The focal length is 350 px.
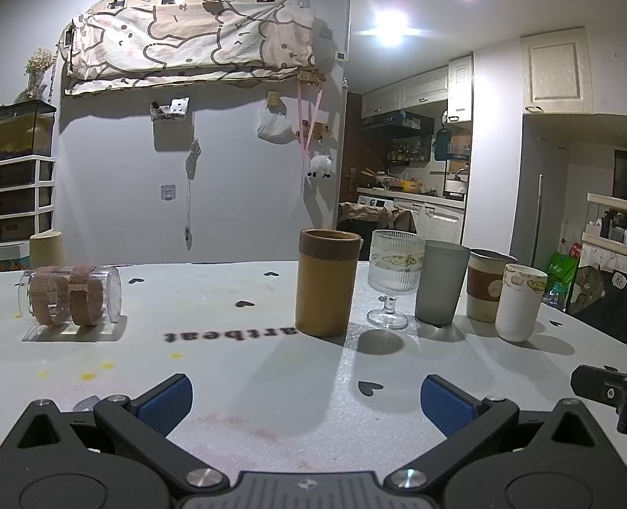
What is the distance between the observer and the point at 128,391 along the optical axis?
0.834ft

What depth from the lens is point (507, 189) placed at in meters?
1.722

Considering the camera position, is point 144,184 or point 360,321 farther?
point 144,184

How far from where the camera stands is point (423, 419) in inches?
10.01

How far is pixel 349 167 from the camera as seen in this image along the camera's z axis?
11.748 feet

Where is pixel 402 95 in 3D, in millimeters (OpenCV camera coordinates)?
(785, -1434, 2785)

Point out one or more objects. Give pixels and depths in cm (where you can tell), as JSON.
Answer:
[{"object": "ribbed stemmed glass", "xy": [392, 277]}, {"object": "brown-banded cup", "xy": [487, 285], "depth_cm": 47.4}, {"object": "tan cylinder", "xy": [327, 283], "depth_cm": 39.1}, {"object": "grey tumbler", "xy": [440, 283], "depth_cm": 45.7}, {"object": "white table", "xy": [233, 367], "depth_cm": 31.8}, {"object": "beige cup", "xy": [47, 247], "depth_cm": 40.1}]

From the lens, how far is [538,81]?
4.549ft

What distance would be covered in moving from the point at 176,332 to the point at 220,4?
4.226 feet

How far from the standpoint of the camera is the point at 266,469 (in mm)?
189

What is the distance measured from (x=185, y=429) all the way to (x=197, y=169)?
3.722 feet

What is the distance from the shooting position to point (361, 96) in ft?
11.371

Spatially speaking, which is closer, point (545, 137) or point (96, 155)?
point (96, 155)

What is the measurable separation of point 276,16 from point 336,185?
0.757m

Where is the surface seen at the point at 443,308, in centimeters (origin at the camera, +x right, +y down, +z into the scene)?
(18.5, 7.3, 46.4)

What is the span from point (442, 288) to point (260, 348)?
26.1 cm

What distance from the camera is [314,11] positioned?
1.162 m

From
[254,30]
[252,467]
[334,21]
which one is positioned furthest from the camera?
[334,21]
